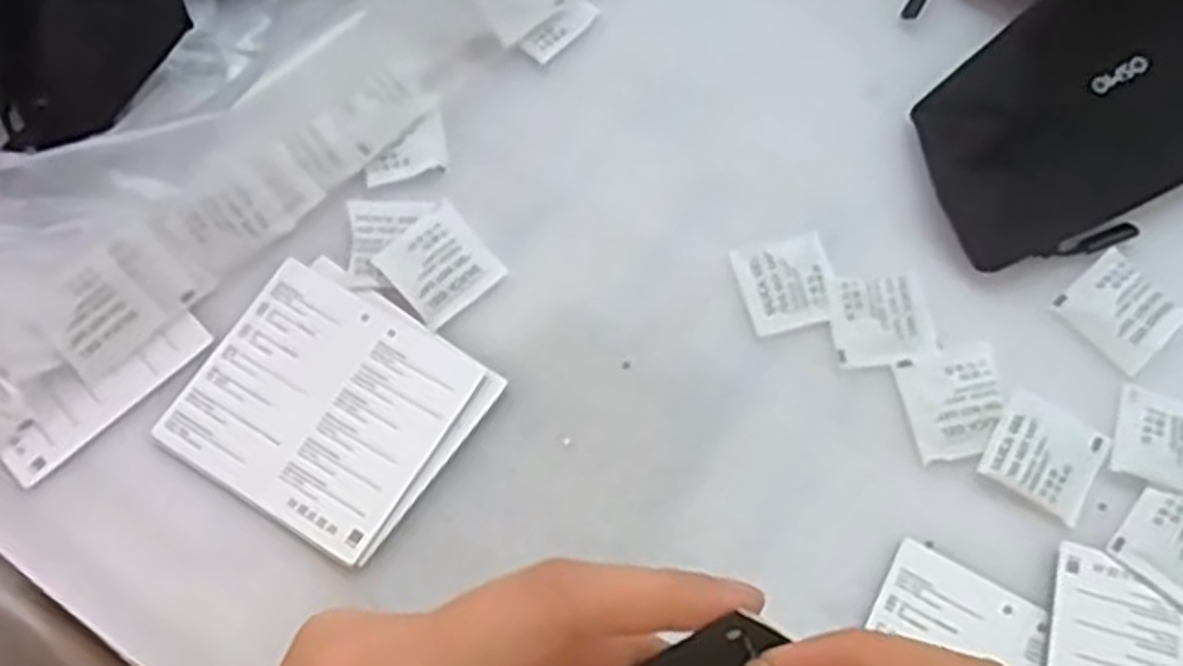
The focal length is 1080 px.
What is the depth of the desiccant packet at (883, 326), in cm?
43.2
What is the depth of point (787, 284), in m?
0.438
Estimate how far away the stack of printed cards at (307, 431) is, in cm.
42.2
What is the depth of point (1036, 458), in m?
0.409
